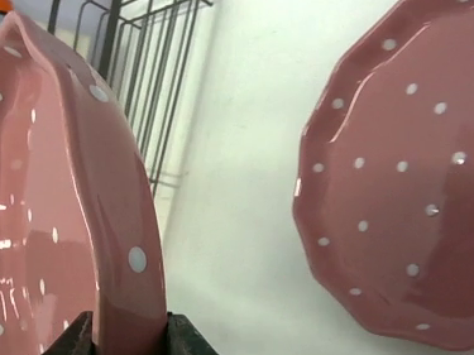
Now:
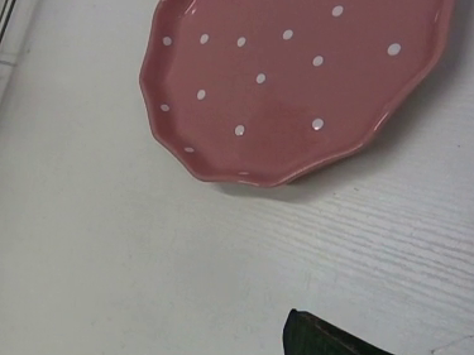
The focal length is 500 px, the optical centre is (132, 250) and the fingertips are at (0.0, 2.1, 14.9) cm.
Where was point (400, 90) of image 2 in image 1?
out of view
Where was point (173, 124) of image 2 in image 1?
[334, 260]
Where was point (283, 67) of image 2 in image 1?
[459, 197]
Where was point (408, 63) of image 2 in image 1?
out of view
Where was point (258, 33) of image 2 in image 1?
[422, 156]
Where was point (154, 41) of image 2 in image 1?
[304, 169]
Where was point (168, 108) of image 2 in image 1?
[327, 241]
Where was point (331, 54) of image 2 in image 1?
out of view
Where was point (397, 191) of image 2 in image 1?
out of view
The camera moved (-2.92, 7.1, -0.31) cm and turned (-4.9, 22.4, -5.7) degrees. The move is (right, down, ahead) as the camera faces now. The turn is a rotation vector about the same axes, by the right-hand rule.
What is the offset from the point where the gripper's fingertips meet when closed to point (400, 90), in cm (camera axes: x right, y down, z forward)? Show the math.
Same point in image 1: out of view, so can't triangulate
Depth ≈ 24.4 cm
Right of the camera ≈ 13.3 cm
Down from the camera ≈ -7.9 cm
Offset = (right, down, depth) - fingertips = (13.3, -7.9, 24.4) - (0.0, 2.1, 14.9) = (13.3, -10.0, 9.5) cm
Between the fingers? no
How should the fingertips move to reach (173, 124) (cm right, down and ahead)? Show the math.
Same point in image 1: (334, 260)
Lens distortion: small
With the camera's turn undone = (334, 260) rotated by (4.9, -22.4, 5.7) degrees = (129, 227)
Disparity in y = 227 - 124 = 103 px
Pixels from centre = 227 - 250 = -23 px
Depth = (focal length * move down - pixels from centre * move ahead) / disparity = (500 * 7.1 - (-23) * (-0.31)) / 103 = (3550 - 7.13) / 103 = 3542.87 / 103 = 34.4 cm
Right of the camera = (x - centre x) * depth / focal length = (173 - 132) * 34.4 / 500 = 2.8 cm
Down from the camera = (y - centre y) * depth / focal length = (124 - 250) * 34.4 / 500 = -8.7 cm
Offset = (right, down, depth) - fingertips = (2.8, -8.7, 34.4) - (0.0, 2.1, 14.9) = (2.8, -10.8, 19.5) cm
Between the fingers? no
